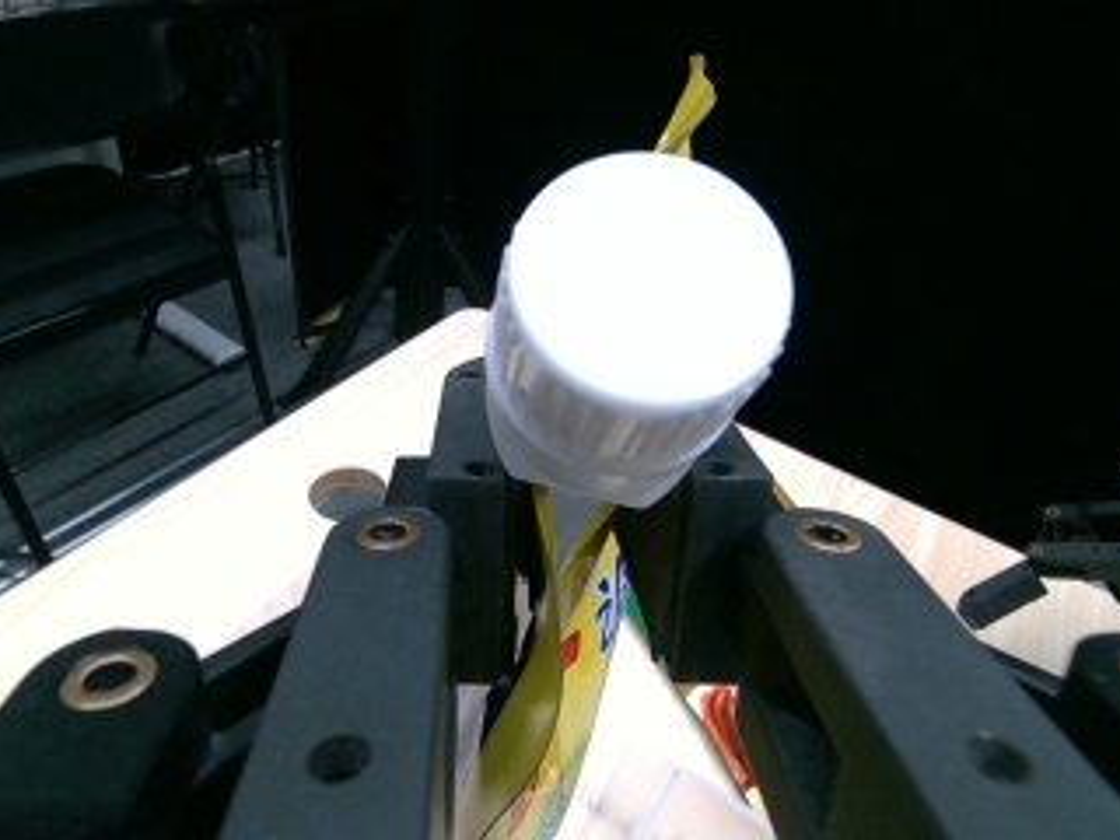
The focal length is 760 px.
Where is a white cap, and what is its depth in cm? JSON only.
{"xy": [642, 316], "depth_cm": 6.5}
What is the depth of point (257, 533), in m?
0.45
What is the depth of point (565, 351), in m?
0.06
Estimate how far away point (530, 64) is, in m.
1.23
